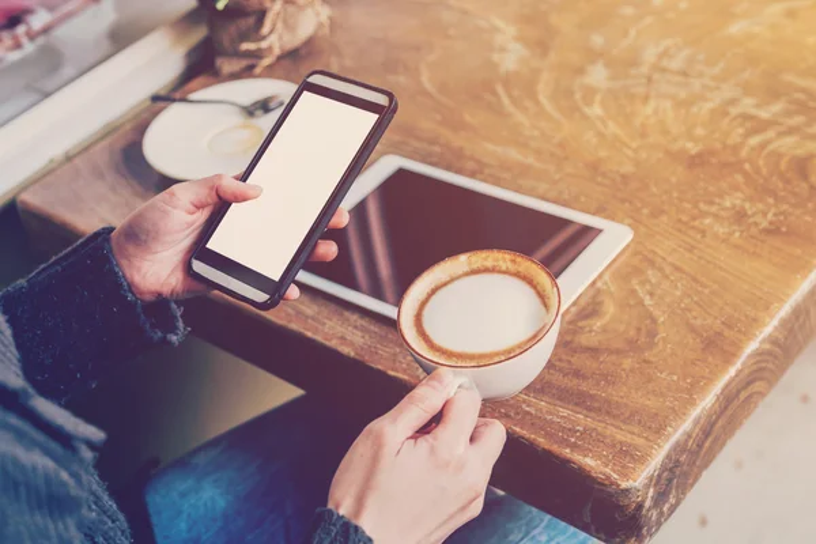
Q1. I want to know how far the tablet near (450, 226) is from the camera. Use centimetres. No need to be exact.
A1. 73 cm

Q2. I want to know how far the black phone case near (327, 208) is from the camera. Use centimetres. No need to be exact.
A2. 67 cm

Q3. I want to know how far the smartphone near (293, 188) is from the camera. Use centimetres. No need to be exact.
A3. 69 cm

Q4. I want to know how far the white ceramic coffee cup near (493, 363) is from the camera. Use centimetres. No need to be exact.
A4. 59 cm

